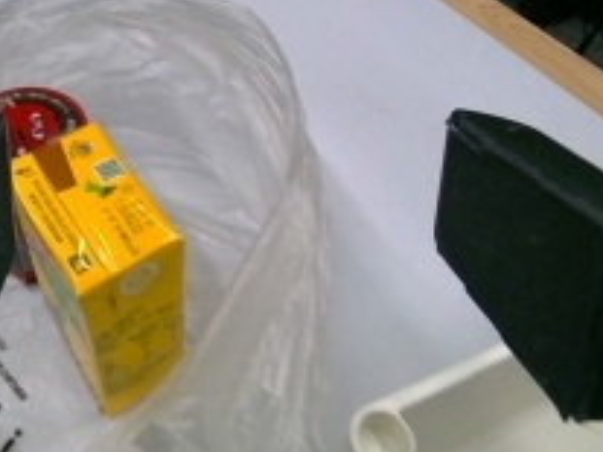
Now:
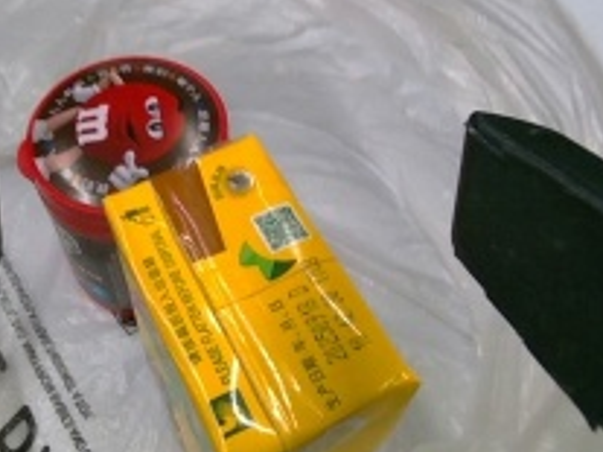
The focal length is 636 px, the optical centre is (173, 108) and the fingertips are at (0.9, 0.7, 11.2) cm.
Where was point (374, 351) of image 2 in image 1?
[159, 225]
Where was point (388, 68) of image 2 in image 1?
[205, 86]
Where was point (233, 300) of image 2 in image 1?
[81, 209]
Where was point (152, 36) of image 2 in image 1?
[37, 75]
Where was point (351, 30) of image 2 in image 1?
[177, 62]
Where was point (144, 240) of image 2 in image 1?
[28, 185]
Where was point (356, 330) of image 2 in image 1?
[150, 216]
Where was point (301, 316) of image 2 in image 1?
[119, 213]
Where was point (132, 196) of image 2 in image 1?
[20, 161]
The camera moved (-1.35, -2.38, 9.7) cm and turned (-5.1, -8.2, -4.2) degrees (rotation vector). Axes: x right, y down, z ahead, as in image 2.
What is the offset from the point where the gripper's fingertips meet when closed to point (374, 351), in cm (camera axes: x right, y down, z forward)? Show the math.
Same point in image 1: (159, 225)
Lens distortion: small
With the camera's turn undone = (159, 225) rotated by (5.1, 8.2, 4.2) degrees = (244, 170)
Shift in y = 170 − 351 = -181 px
Pixels from centre = 170 − 108 = 62 px
Depth = (focal length × move down − pixels from centre × move ahead) ÷ shift = (636 × (-2.38) − 62 × 9.7) ÷ (-181) = (-1513.68 − 601.4) ÷ (-181) = -2115.08 ÷ (-181) = 11.7 cm
Right of the camera = (x − centre x) × depth ÷ focal length = (374 − 173) × 11.7 ÷ 636 = 3.7 cm
Down from the camera = (y − centre y) × depth ÷ focal length = (351 − 108) × 11.7 ÷ 636 = 4.5 cm
From the fingertips = (right, down, depth) − fingertips = (3.7, 4.5, 11.7) − (0.9, 0.7, 11.2) = (2.8, 3.8, 0.5) cm
Between the fingers? no
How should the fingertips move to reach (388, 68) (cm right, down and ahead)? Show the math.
Same point in image 1: (205, 86)
Lens distortion: small
With the camera's turn undone = (205, 86) rotated by (5.1, 8.2, 4.2) degrees = (302, 34)
Shift in x = 302 − 388 = -86 px
Pixels from centre = 302 − 173 = 129 px
Depth = (focal length × move right − pixels from centre × move ahead) ÷ shift = (636 × (-1.35) − 129 × 9.7) ÷ (-86) = (-858.6 − 1251.3) ÷ (-86) = -2109.9 ÷ (-86) = 24.5 cm
Right of the camera = (x − centre x) × depth ÷ focal length = (388 − 173) × 24.5 ÷ 636 = 8.3 cm
Down from the camera = (y − centre y) × depth ÷ focal length = (68 − 108) × 24.5 ÷ 636 = -1.5 cm
From the fingertips = (right, down, depth) − fingertips = (8.3, -1.5, 24.5) − (0.9, 0.7, 11.2) = (7.4, -2.2, 13.3) cm
Between the fingers? no
